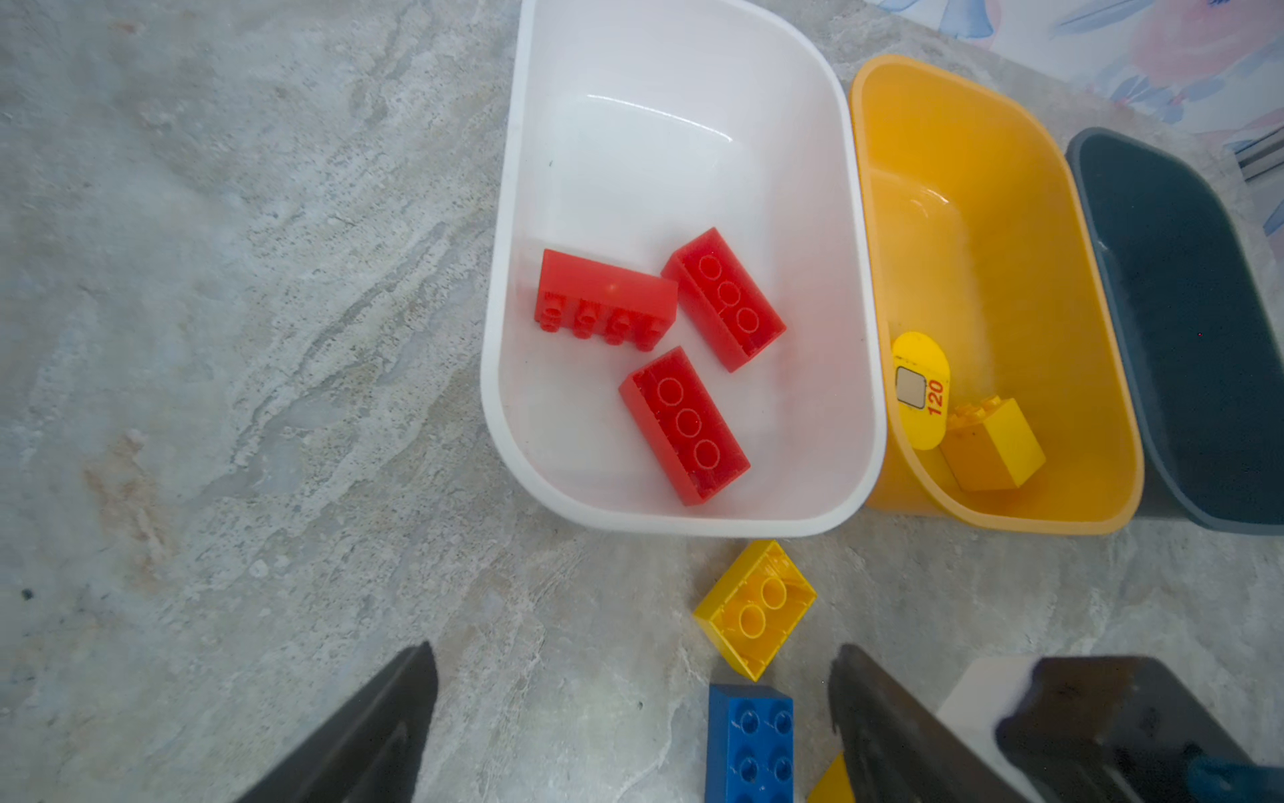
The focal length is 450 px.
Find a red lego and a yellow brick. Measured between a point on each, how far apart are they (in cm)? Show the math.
Red lego: at (666, 397), depth ≈ 21.3 cm
Yellow brick: at (751, 611), depth ≈ 20.3 cm
Gap in the image plane ≈ 9.8 cm
Depth gap = 21.3 - 20.3 = 1.0 cm
Straight-line distance = √(gap in the image plane² + depth gap²) = √(9.8² + 1.0²) = 9.9 cm
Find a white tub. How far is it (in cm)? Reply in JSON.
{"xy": [679, 126], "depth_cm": 27.4}
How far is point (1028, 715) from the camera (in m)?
0.109
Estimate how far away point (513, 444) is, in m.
0.144
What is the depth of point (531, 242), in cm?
23.0
